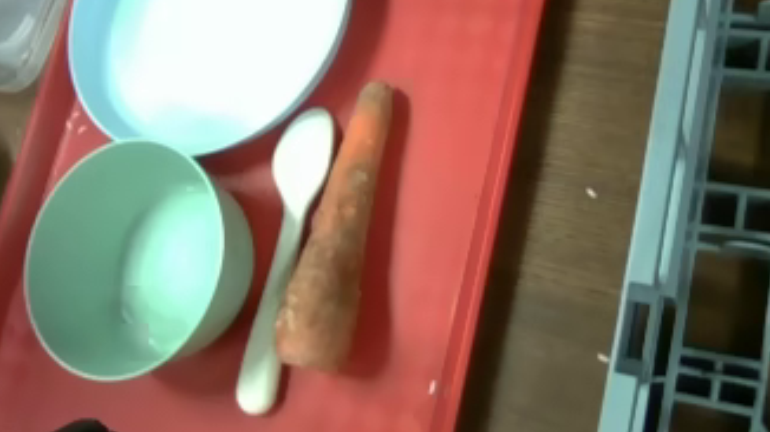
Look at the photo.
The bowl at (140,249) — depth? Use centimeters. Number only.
41.6

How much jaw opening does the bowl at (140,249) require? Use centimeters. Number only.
11.1

